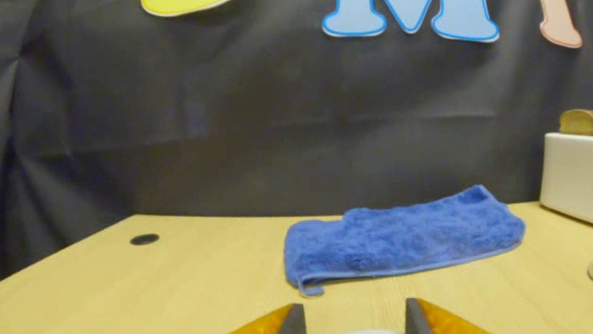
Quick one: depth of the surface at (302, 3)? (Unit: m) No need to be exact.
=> 0.51 metres.
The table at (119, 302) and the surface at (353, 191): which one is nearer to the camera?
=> The table at (119, 302).
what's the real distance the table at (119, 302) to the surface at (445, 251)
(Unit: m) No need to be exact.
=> 0.41 metres.
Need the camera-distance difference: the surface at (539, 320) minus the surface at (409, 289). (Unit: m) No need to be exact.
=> -0.11 metres.
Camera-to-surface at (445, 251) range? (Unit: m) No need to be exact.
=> 0.34 metres.
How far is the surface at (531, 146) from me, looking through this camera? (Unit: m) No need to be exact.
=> 0.48 metres.
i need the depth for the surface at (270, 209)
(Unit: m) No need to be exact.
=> 0.61 metres.
